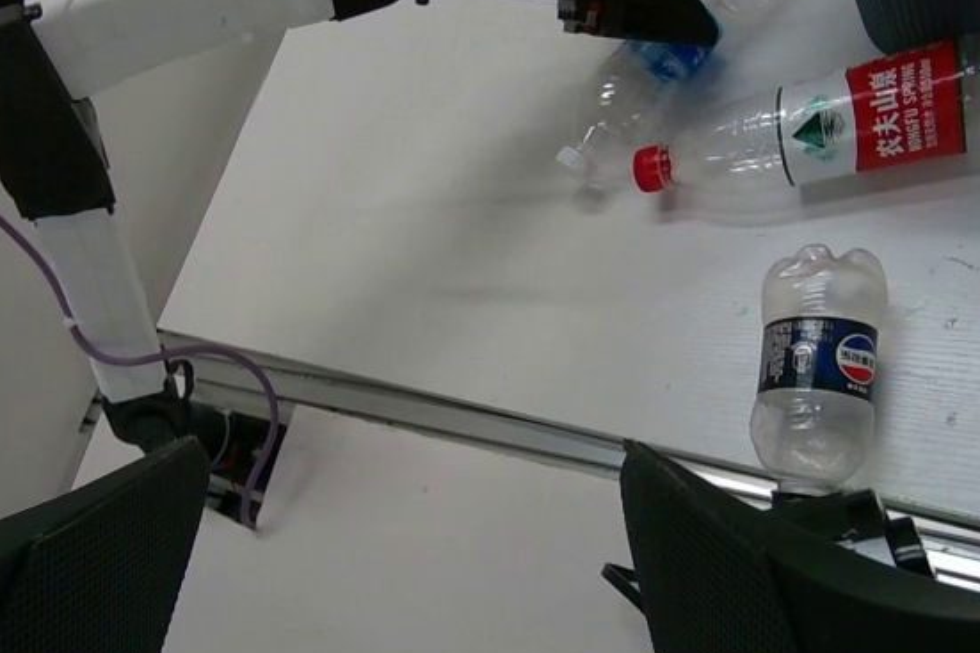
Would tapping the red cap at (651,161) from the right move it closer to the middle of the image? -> Yes
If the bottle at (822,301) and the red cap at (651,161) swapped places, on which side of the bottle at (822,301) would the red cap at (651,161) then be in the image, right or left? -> Right
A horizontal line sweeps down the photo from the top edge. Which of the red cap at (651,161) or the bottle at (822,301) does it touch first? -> The red cap
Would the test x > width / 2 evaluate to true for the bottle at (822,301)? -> Yes
